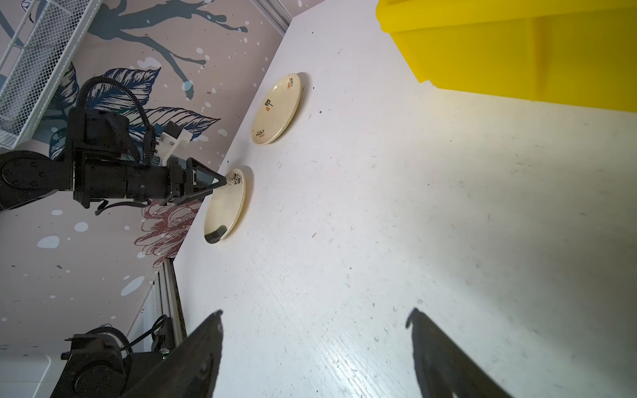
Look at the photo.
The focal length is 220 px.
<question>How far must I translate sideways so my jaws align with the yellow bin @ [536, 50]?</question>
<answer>right: 12.6 centimeters</answer>
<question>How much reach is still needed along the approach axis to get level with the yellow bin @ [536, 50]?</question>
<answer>8.9 centimeters</answer>
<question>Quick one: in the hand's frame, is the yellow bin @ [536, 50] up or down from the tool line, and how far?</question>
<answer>up: 10.1 centimeters</answer>
